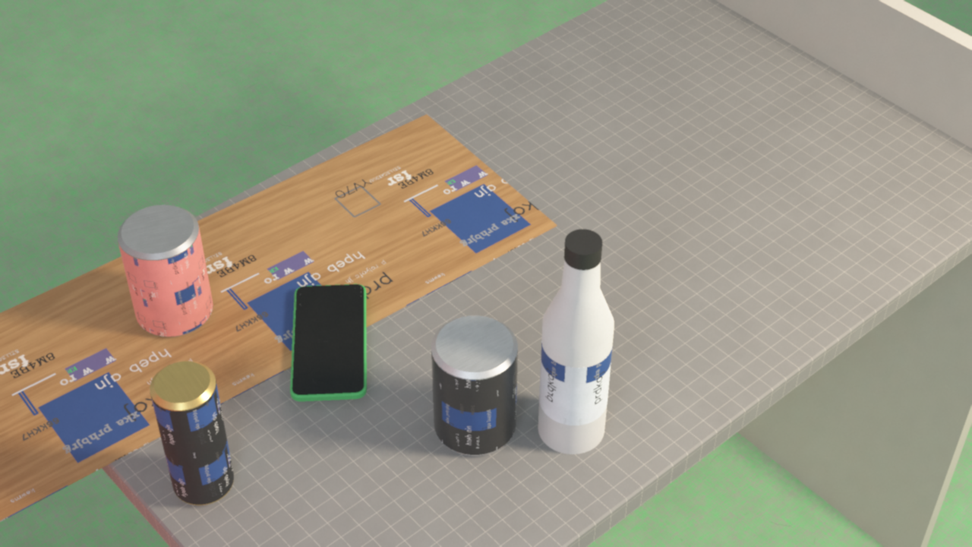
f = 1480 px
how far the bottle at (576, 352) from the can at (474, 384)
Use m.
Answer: Approximately 0.09 m
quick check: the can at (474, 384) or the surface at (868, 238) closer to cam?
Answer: The can at (474, 384)
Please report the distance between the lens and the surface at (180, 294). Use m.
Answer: Approximately 1.37 m
